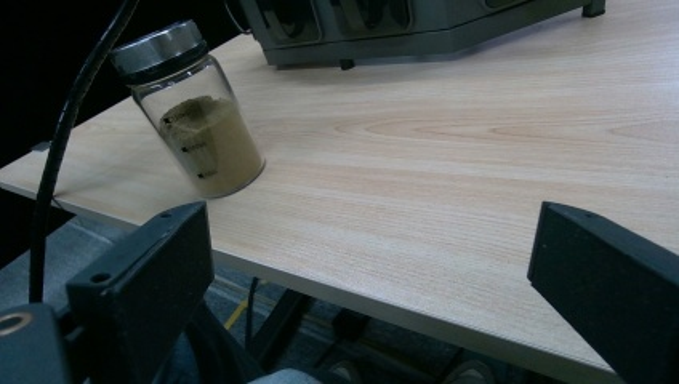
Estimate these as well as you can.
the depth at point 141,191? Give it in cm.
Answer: Close to 25.9 centimeters.
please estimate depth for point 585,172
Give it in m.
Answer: Point 585,172 sits about 0.145 meters away.
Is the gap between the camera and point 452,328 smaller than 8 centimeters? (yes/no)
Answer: No
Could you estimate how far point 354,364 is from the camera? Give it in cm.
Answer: I'd say 63.6 centimeters.
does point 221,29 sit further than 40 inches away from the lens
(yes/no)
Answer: Yes
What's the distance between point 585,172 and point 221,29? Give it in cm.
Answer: Looks like 140.4 centimeters.
